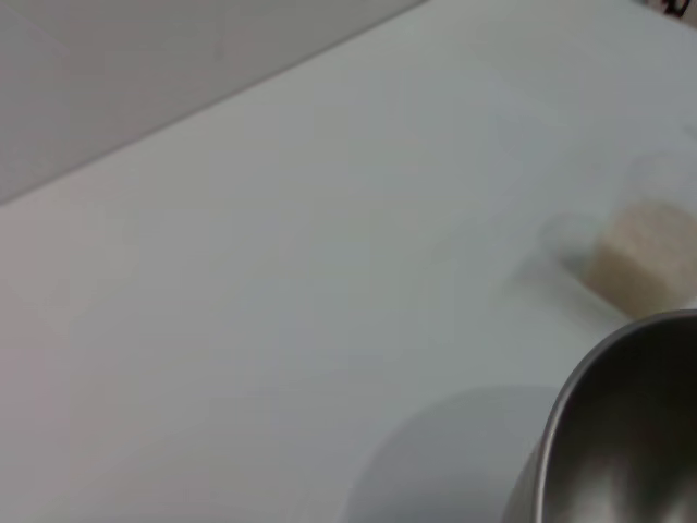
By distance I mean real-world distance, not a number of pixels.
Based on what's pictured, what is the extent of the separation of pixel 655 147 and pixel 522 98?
0.109 m

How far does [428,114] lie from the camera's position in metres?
0.516

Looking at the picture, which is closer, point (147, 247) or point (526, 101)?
point (147, 247)

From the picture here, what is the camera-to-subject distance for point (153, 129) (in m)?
0.460

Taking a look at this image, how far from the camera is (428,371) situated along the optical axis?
35.1 cm

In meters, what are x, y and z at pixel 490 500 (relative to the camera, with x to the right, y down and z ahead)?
(0.068, 0.108, 0.305)

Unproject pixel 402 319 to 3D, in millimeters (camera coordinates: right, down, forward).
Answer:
(34, 31, 373)

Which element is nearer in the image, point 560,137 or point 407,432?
point 407,432

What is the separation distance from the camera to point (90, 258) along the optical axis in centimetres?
38.0

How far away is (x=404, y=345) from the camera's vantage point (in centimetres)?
36.1

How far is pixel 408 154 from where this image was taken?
47.9cm

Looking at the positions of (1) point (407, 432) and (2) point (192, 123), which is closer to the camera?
(1) point (407, 432)

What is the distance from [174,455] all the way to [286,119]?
0.273m

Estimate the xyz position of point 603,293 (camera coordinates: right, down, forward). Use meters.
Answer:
(0.157, 0.018, 0.399)

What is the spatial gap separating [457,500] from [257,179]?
24.1 cm

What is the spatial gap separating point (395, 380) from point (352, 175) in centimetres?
16.6

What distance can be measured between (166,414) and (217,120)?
241mm

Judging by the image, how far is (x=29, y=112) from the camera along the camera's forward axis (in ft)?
1.248

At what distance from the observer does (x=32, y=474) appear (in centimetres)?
29.3

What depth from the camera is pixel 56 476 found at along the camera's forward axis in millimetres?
293

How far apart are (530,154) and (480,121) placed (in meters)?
0.049
